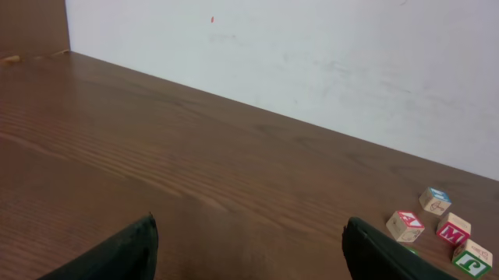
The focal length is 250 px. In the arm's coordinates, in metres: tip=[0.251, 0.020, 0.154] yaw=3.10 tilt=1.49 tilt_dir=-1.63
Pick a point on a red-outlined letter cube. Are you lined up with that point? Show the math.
Red-outlined letter cube: at (454, 228)
Going straight down, the gripper lands: below the image
Error right in the image: about 0.340 m
Error up in the image: about 0.181 m
Image right, in the arm's axes = (cos(yaw), sin(yaw)) = (cos(3.10), sin(3.10)) = (-0.999, 0.042)
Image up, in the arm's axes = (-sin(yaw), cos(yaw)) = (-0.042, -0.999)
Move = error right * image right + error up * image up = 0.340 * (-0.999, 0.042) + 0.181 * (-0.042, -0.999) = (-0.347, -0.167) m
New position = tip + move = (0.251, 0.020) + (-0.347, -0.167) = (-0.096, -0.147) m
Length of the move = sqrt((-0.347)^2 + (-0.167)^2) = 0.385 m
Lined up (within 0.02 m)? 0.385 >= 0.02, so no
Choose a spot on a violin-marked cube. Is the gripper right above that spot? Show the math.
Violin-marked cube: at (404, 225)
Going straight down, the gripper lands: below the image
Error right in the image: about 0.252 m
Error up in the image: about 0.170 m
Image right, in the arm's axes = (cos(yaw), sin(yaw)) = (cos(3.10), sin(3.10)) = (-0.999, 0.042)
Image up, in the arm's axes = (-sin(yaw), cos(yaw)) = (-0.042, -0.999)
Move = error right * image right + error up * image up = 0.252 * (-0.999, 0.042) + 0.170 * (-0.042, -0.999) = (-0.259, -0.159) m
New position = tip + move = (0.251, 0.020) + (-0.259, -0.159) = (-0.008, -0.139) m
Length of the move = sqrt((-0.259)^2 + (-0.159)^2) = 0.304 m
Lined up (within 0.02 m)? 0.304 >= 0.02, so no
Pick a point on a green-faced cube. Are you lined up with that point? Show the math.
Green-faced cube: at (472, 257)
Going straight down, the gripper lands: below the image
Error right in the image: about 0.332 m
Error up in the image: about 0.136 m
Image right, in the arm's axes = (cos(yaw), sin(yaw)) = (cos(3.10), sin(3.10)) = (-0.999, 0.042)
Image up, in the arm's axes = (-sin(yaw), cos(yaw)) = (-0.042, -0.999)
Move = error right * image right + error up * image up = 0.332 * (-0.999, 0.042) + 0.136 * (-0.042, -0.999) = (-0.337, -0.122) m
New position = tip + move = (0.251, 0.020) + (-0.337, -0.122) = (-0.086, -0.102) m
Length of the move = sqrt((-0.337)^2 + (-0.122)^2) = 0.358 m
Lined up (within 0.02 m)? 0.358 >= 0.02, so no
